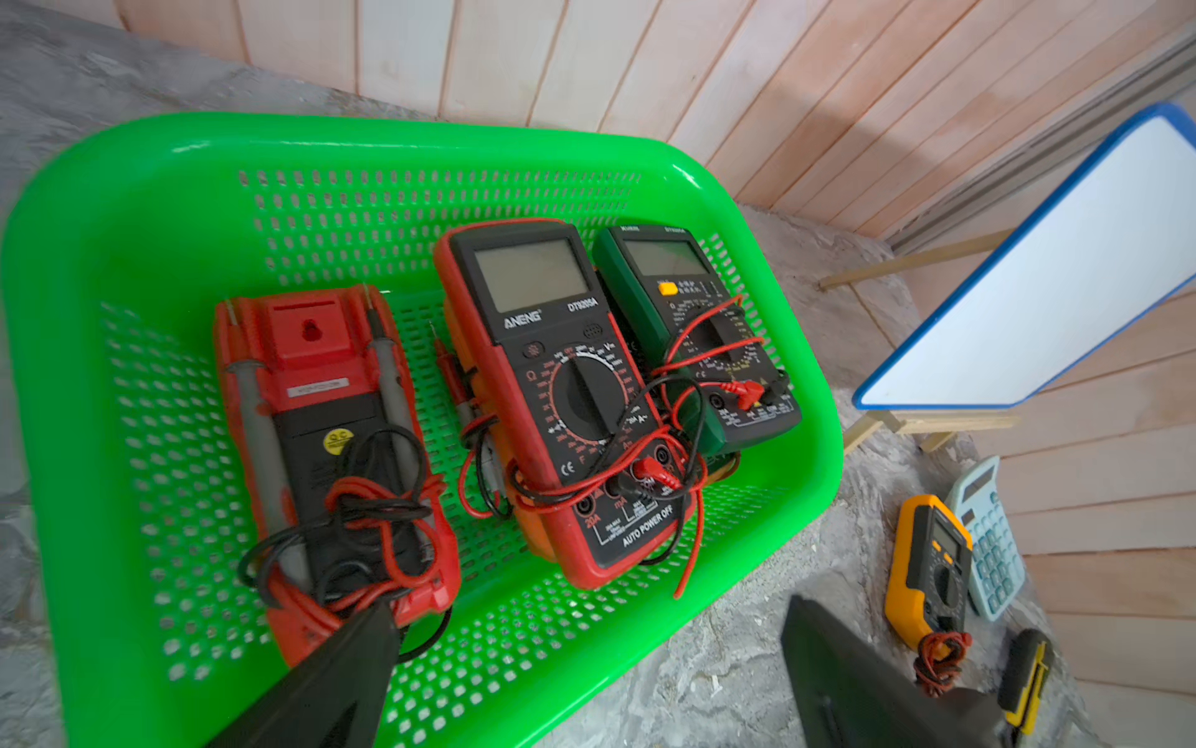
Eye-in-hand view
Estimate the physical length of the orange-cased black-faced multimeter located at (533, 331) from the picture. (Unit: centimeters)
18.0 centimeters.
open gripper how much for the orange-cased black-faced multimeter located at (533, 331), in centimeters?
8.2 centimeters.
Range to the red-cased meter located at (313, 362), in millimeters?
199 millimeters.
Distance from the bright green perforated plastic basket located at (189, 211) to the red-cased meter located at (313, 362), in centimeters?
7.6 centimeters.
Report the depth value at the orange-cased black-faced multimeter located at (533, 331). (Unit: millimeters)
216 millimeters.
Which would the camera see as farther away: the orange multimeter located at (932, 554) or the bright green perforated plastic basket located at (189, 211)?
The orange multimeter.
